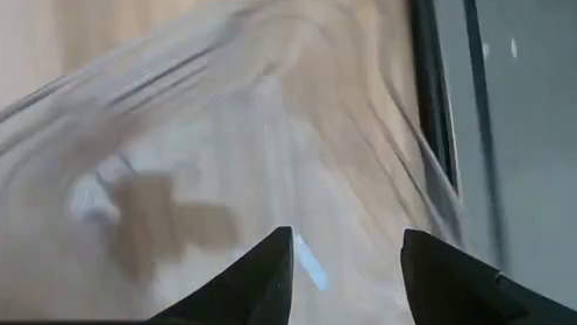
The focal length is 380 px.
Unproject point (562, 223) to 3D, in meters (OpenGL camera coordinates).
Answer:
(0.332, -0.073, -0.426)

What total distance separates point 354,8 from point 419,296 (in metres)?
0.298

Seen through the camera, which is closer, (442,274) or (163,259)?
(442,274)

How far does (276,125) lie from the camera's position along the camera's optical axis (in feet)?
0.986

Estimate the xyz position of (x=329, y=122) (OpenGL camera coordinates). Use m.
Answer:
(0.036, 0.033, -0.318)

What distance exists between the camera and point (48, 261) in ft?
0.790

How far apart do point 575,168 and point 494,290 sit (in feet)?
1.611

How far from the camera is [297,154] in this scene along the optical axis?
0.306 m

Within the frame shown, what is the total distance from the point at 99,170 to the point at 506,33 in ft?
1.391

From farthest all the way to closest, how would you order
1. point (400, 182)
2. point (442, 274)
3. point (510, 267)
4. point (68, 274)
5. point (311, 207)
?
point (510, 267) → point (400, 182) → point (311, 207) → point (68, 274) → point (442, 274)

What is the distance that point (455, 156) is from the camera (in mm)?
366

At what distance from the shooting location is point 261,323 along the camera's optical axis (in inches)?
2.60

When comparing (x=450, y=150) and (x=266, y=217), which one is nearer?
(x=266, y=217)

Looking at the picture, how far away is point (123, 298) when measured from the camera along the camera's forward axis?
0.254 meters

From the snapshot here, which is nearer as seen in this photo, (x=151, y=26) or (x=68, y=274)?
(x=68, y=274)

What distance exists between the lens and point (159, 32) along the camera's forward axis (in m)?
0.273

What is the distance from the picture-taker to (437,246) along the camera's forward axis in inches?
3.45

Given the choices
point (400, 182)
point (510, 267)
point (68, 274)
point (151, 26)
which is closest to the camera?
point (68, 274)

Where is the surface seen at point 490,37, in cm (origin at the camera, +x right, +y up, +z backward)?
(21.9, 13.5, -39.5)

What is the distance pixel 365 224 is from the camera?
0.325 m

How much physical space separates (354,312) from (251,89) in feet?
0.665

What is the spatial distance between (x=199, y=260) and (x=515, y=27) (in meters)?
0.416

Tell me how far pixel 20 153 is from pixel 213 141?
11.6 cm
